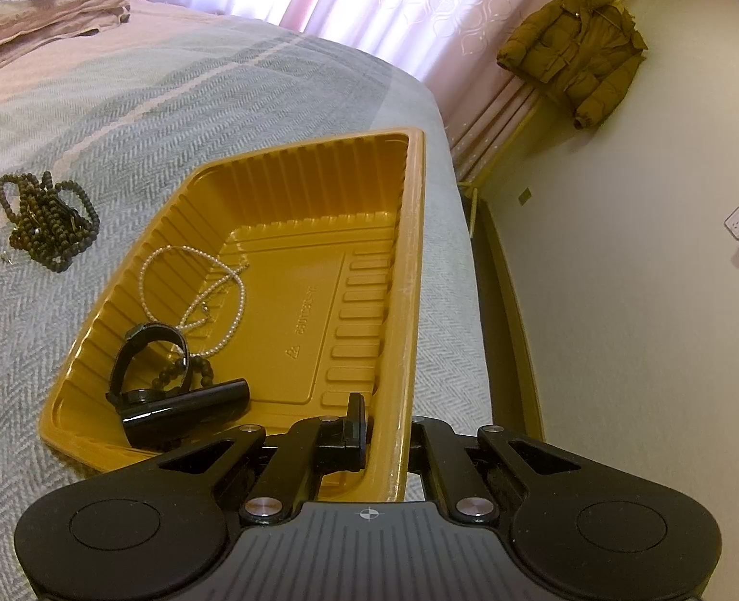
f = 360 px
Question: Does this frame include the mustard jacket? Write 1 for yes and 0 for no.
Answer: 1

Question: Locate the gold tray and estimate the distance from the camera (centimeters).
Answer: [412, 252], 15.4 cm

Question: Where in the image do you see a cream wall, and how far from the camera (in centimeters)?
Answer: [634, 272], 97.6 cm

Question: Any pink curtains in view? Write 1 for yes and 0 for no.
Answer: 1

